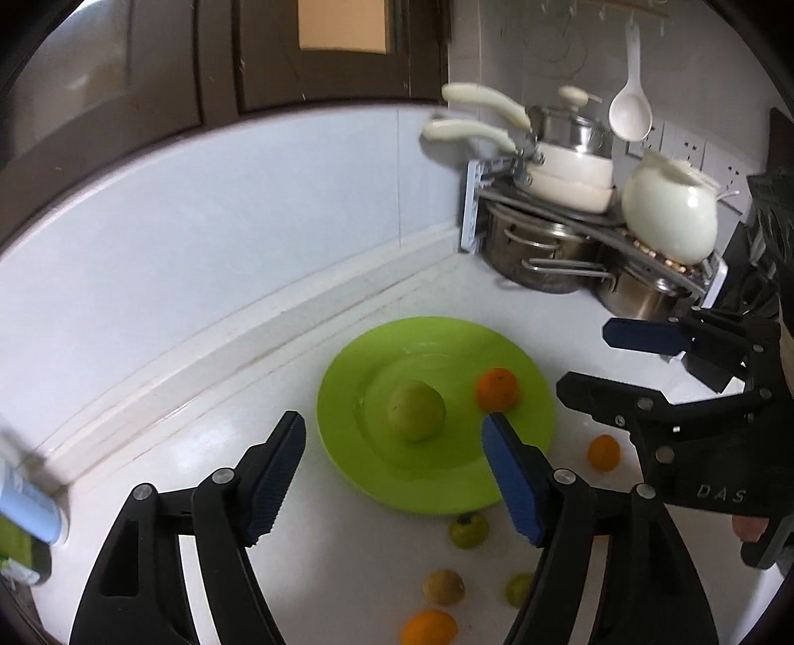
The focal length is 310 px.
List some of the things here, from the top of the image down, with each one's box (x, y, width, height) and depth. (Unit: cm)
- white saucepan: [423, 119, 191, 95], 32.8 cm
- white ceramic pot: [537, 142, 77, 47], 32.1 cm
- stainless steel pot: [484, 204, 115, 90], 40.6 cm
- stainless steel pot: [527, 254, 163, 67], 35.2 cm
- green plate: [317, 317, 237, 197], 22.8 cm
- orange fruit: [475, 367, 46, 46], 25.6 cm
- green round fruit: [386, 381, 60, 60], 23.1 cm
- orange fruit: [587, 435, 34, 37], 20.9 cm
- green round fruit: [449, 513, 40, 36], 17.7 cm
- brown round fruit: [422, 569, 43, 37], 14.7 cm

